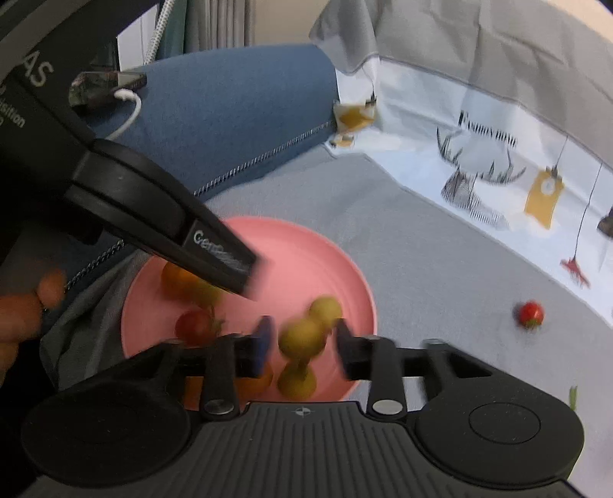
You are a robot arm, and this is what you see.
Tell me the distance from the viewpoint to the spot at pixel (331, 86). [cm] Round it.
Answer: The camera is 41 centimetres from the spot at pixel (331, 86).
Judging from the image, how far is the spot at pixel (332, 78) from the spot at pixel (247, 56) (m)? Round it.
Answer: About 0.16 metres.
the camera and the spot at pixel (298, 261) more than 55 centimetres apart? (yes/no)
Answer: No
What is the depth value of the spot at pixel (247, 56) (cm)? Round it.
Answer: The depth is 32 centimetres.
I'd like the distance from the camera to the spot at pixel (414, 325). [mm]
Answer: It's 242 millimetres away.
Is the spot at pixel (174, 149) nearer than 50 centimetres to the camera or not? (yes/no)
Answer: Yes
